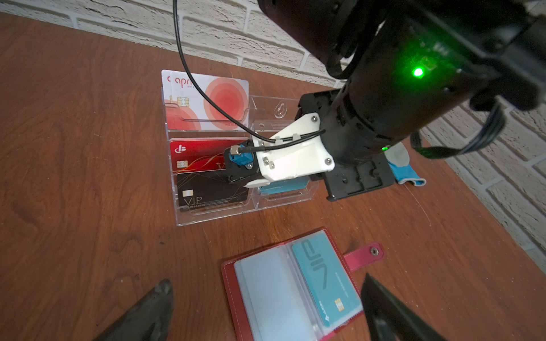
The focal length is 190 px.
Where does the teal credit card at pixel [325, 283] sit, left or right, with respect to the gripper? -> Pretty sure it's right.
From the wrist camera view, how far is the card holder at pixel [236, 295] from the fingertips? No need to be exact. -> Close to 0.12 meters.
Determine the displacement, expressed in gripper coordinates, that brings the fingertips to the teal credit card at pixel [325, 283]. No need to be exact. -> It's 0.07 meters right, 0.12 meters down and 0.09 meters forward in the gripper's frame.
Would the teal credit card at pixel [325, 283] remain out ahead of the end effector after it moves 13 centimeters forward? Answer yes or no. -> no
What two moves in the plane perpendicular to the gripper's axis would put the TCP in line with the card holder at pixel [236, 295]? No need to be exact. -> To line the gripper up with the card holder at pixel [236, 295] in its own frame, it should move 0.03 meters left and 0.10 meters down.
